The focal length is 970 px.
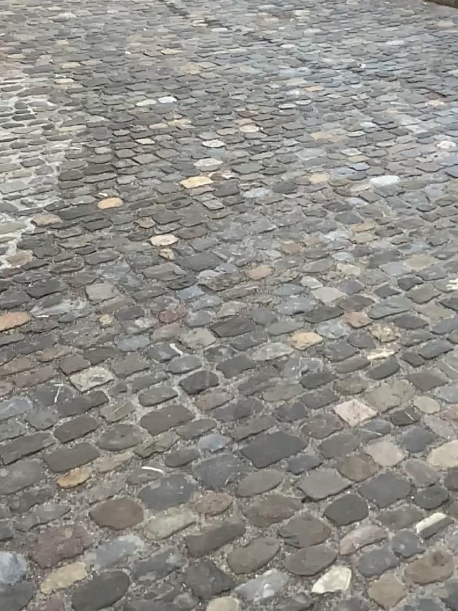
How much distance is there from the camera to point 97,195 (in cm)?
365

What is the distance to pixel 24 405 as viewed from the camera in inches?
100.0

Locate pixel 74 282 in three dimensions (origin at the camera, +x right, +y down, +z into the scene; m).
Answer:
(-0.48, -0.07, 3.07)

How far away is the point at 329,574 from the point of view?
2.04 meters

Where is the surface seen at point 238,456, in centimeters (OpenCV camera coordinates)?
(2, 35, 236)

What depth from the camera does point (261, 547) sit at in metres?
2.11

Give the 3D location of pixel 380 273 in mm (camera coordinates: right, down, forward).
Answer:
(490, -103, 3135)

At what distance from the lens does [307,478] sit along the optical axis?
7.51ft

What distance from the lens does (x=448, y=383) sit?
103 inches

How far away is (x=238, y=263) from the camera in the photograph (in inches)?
125

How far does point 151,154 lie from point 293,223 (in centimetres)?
85

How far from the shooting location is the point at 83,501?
7.33 ft

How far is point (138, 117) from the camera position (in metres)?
4.40
